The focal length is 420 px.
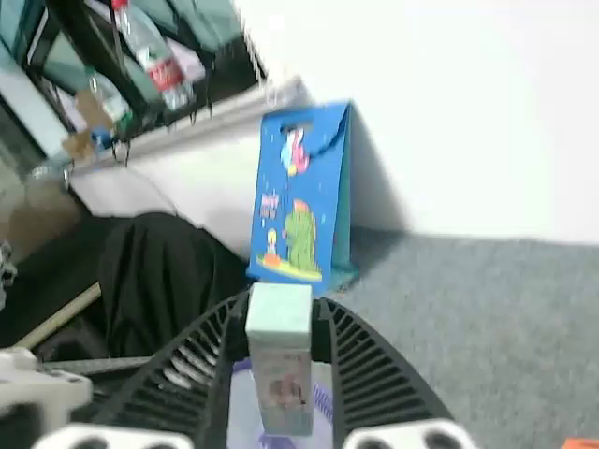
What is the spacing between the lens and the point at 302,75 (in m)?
0.61

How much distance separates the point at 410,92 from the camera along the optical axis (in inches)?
20.01

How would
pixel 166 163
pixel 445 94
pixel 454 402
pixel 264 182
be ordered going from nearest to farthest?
pixel 454 402 → pixel 445 94 → pixel 264 182 → pixel 166 163

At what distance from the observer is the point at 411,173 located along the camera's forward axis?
57.9 cm

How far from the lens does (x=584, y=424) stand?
287 mm

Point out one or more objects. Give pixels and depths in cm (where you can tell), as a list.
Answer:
- mint-green eraser [279,366]
- dinosaur [300,239]: 62.2 cm

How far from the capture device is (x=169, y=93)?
89.5cm

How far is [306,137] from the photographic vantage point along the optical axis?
0.62 meters

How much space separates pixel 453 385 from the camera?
14.28 inches

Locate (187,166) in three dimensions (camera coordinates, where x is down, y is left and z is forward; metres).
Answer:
(-0.126, 0.250, 0.997)

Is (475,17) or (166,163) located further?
(166,163)

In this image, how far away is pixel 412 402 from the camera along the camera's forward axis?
0.08 m

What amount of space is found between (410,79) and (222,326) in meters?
0.46

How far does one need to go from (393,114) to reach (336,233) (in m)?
0.17

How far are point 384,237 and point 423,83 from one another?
220 mm

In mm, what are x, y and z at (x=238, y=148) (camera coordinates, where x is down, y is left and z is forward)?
(-139, 109, 822)

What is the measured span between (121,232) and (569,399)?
0.82m

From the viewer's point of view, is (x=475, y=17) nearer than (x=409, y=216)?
Yes
